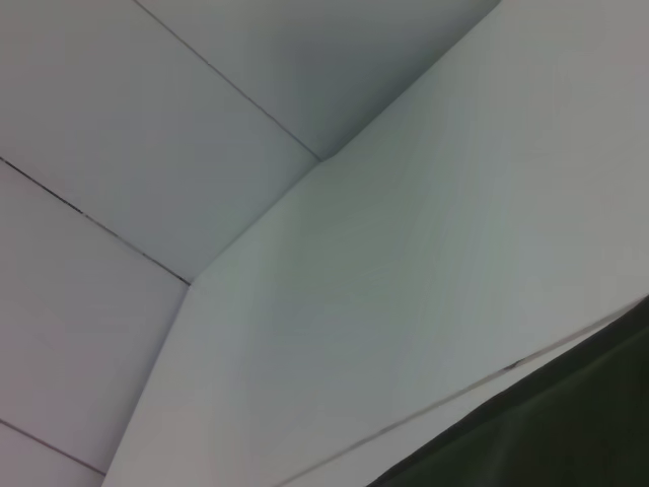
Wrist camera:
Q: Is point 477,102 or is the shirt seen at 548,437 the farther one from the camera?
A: point 477,102
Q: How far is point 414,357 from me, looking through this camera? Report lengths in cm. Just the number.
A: 47.0
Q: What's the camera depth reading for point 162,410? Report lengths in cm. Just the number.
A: 87.6
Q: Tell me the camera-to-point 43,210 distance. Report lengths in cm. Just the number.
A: 103.8
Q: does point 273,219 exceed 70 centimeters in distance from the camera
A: yes
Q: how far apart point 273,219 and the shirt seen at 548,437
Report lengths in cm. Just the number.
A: 72.8
